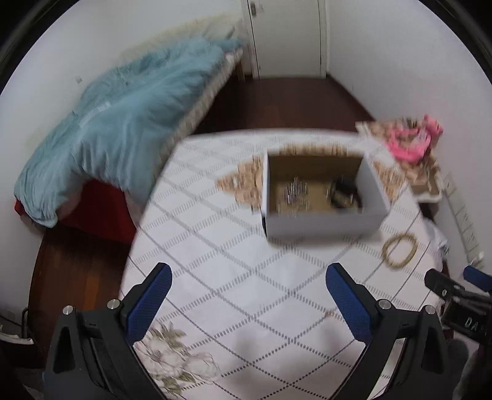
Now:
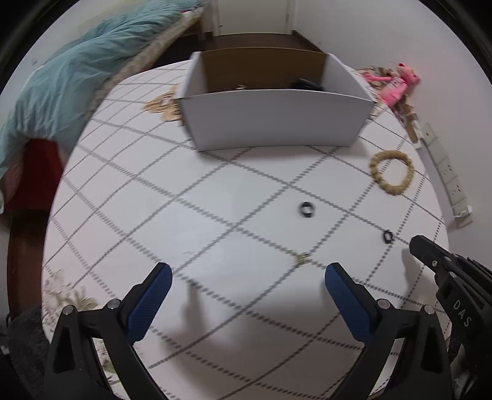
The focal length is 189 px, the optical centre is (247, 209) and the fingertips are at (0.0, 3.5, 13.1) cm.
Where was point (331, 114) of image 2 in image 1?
[359, 223]
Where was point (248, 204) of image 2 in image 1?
[300, 279]
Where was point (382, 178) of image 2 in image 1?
[390, 256]
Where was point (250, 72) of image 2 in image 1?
[303, 169]
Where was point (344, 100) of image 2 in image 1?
[368, 217]
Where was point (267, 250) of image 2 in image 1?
[310, 308]
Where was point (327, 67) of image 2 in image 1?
[361, 168]
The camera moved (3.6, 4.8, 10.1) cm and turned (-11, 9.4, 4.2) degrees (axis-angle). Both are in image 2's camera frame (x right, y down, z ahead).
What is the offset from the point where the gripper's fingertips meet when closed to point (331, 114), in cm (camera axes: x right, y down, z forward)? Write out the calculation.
Match in image 1: (359, 223)
Lens distortion: too large to triangulate
Depth ≈ 14.7 cm
Right of the camera ≈ 7.7 cm
Down from the camera ≈ -8.7 cm
Offset = (right, down, depth) - fingertips = (7.7, -8.7, 14.7) - (0.0, 3.5, 13.1) = (7.7, -12.2, 1.6) cm
Between the fingers? no
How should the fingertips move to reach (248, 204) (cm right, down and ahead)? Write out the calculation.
Match in image 1: (300, 279)
Lens distortion: too large to triangulate
Depth ≈ 16.4 cm
Right of the camera = (x - centre x) * depth / focal length = (248 - 247) * 16.4 / 189 = 0.1 cm
Down from the camera = (y - centre y) * depth / focal length = (204 - 209) * 16.4 / 189 = -0.4 cm
Offset = (right, down, depth) - fingertips = (0.1, -0.4, 16.4) - (0.0, 3.5, 13.1) = (0.1, -3.9, 3.3) cm
Between the fingers? no
